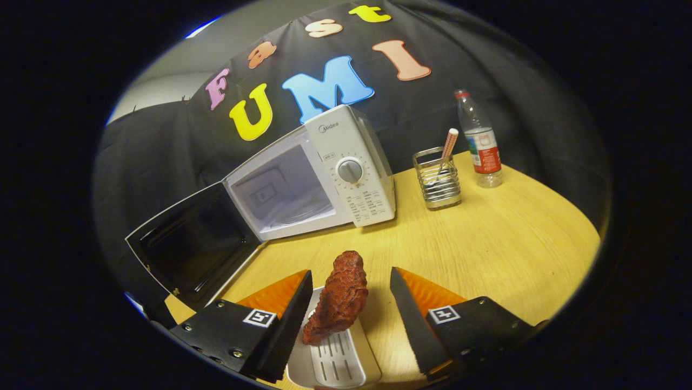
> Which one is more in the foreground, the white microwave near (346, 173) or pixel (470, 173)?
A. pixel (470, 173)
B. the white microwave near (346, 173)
B. the white microwave near (346, 173)
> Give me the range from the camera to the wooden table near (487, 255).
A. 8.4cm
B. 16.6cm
B. 16.6cm
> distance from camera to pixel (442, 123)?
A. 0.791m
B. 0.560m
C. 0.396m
B. 0.560m
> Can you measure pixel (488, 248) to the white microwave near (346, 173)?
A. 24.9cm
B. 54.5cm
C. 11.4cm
A. 24.9cm
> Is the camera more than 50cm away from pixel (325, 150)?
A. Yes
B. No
B. No
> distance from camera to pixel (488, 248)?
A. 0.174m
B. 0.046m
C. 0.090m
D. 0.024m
A. 0.174m
